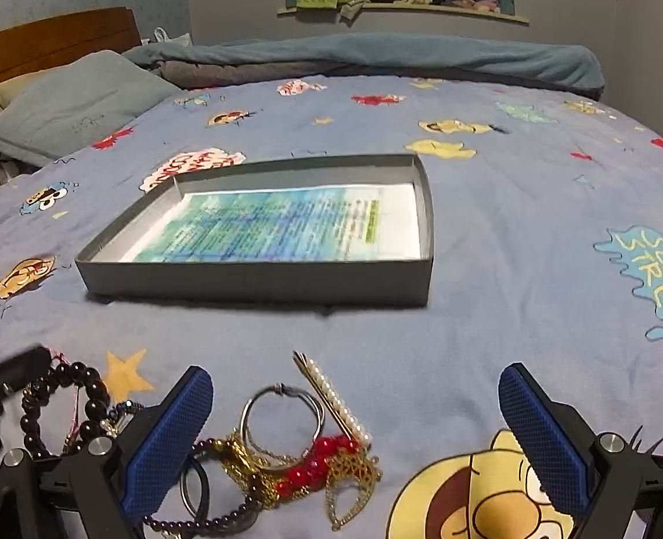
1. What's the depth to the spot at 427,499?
12.9 centimeters
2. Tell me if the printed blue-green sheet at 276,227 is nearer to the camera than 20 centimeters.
no
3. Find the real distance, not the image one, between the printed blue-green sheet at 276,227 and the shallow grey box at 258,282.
11.0 centimeters
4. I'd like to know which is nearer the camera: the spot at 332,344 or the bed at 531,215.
the spot at 332,344
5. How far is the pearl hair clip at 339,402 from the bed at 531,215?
25.4 centimeters
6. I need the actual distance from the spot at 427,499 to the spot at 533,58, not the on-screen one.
128.4 centimeters
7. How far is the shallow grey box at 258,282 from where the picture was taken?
22.6 centimeters
